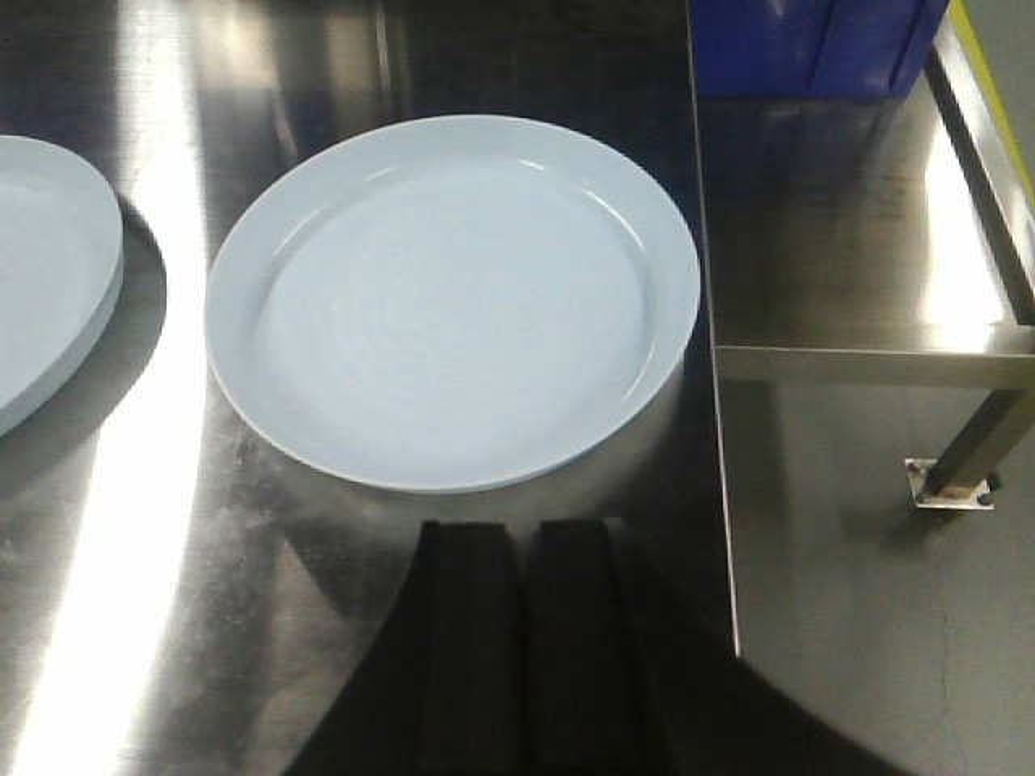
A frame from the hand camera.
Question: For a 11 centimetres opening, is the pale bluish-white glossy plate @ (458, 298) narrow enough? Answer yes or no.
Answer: no

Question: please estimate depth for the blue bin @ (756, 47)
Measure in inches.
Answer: Roughly 41.1 inches from the viewpoint.

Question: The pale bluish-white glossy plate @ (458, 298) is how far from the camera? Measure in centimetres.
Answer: Close to 32.4 centimetres.

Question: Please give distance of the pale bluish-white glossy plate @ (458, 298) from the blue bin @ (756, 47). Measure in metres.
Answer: About 0.882 metres, straight-line.

